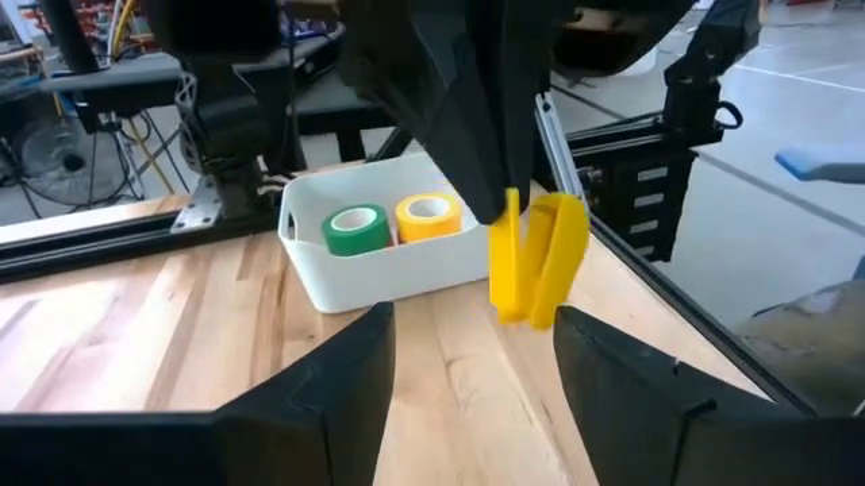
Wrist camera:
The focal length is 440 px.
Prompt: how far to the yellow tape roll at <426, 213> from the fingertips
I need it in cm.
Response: Distance is 31.9 centimeters.

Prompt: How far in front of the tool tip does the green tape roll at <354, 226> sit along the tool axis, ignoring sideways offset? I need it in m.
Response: Around 0.298 meters to go.

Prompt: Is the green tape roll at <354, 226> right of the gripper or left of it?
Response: Left, that's it.

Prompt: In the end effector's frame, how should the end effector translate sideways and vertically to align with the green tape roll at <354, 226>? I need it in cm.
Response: The in-plane displacement from the gripper axis to the green tape roll at <354, 226> amounts to 8.8 centimeters to the left and 6.7 centimeters down.

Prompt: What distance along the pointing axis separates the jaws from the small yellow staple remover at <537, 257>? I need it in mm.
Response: Estimated 29 millimeters.

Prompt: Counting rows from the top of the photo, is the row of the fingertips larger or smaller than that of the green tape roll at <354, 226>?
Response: The row number is larger for the fingertips.

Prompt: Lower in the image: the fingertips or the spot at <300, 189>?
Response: The fingertips are lower in the image.

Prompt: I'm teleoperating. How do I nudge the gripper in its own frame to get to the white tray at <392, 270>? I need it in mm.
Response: Measured from the fingertips in gripper coordinates, the white tray at <392, 270> lies 48 millimeters to the left, 89 millimeters down and 244 millimeters forward.

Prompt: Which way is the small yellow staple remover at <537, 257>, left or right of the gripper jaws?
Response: From what I can see, right.

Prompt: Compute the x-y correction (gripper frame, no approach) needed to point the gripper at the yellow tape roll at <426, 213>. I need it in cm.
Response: It's 2.1 centimeters to the left and 5.9 centimeters down.

